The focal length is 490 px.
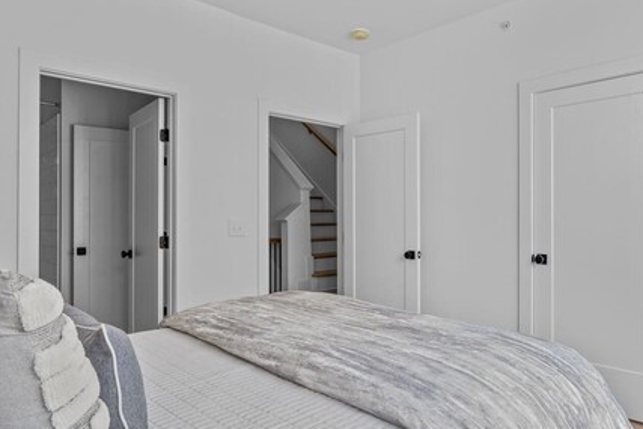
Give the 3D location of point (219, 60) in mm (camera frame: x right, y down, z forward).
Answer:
(-736, -1129, 3703)

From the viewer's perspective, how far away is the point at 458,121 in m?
3.72

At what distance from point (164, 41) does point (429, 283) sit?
2.63 meters

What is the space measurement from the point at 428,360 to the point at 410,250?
2.38 metres

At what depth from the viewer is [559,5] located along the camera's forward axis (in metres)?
3.09

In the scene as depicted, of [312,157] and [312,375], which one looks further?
[312,157]

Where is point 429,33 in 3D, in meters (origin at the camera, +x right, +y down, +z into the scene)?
(0.89, -1.48, 3.94)

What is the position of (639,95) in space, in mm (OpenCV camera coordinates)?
(1864, -698, 2701)

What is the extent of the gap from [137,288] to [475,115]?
2.95m

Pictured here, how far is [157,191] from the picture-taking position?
3632 millimetres

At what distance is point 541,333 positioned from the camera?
317 centimetres

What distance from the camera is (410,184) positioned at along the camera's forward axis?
3891mm

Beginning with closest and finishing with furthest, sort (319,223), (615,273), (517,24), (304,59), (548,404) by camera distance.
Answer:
(548,404), (615,273), (517,24), (304,59), (319,223)

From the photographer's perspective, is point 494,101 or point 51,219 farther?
point 51,219

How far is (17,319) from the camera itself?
3.07 ft

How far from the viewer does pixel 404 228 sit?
3.95m

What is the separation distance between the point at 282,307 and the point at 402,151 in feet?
6.65

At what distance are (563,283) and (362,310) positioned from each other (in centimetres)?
157

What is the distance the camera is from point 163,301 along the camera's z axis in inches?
142

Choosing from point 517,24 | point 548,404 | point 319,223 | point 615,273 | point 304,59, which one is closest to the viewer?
point 548,404

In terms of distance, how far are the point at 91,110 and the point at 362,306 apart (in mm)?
3337

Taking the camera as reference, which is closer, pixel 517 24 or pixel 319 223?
pixel 517 24

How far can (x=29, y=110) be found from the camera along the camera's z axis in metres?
2.93
